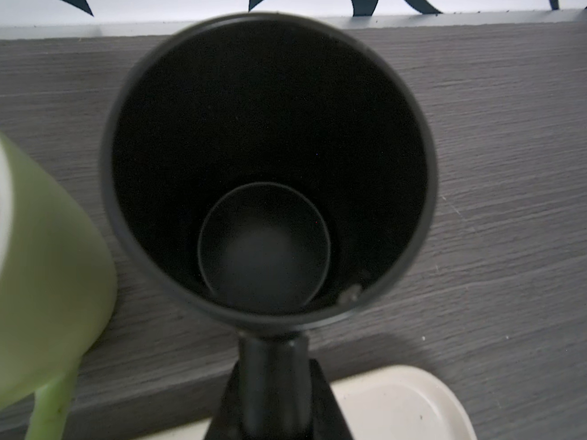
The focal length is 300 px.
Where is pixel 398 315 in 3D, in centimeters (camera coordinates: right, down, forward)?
(6.0, 5.1, 18.1)

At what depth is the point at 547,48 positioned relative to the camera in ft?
0.947

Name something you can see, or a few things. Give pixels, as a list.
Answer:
- black mug (265, 174)

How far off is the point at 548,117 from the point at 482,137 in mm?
73

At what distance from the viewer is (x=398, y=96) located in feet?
0.269

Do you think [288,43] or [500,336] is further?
[500,336]

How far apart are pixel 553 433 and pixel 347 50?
8.72 inches

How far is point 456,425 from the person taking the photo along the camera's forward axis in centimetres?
16.3

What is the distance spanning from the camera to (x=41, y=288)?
72mm

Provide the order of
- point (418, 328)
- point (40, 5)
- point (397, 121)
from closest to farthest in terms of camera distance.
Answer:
point (397, 121) → point (418, 328) → point (40, 5)

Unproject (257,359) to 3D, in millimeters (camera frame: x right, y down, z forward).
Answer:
(-8, 29, 69)

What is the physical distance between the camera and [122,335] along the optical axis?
0.485ft

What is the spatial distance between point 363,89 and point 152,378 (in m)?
0.152

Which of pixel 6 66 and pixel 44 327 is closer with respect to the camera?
pixel 44 327

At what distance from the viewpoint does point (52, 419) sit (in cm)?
10.8

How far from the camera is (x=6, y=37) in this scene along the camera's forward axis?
0.201 m

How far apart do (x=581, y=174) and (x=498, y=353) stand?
15.9cm

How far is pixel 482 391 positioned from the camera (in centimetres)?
17.8
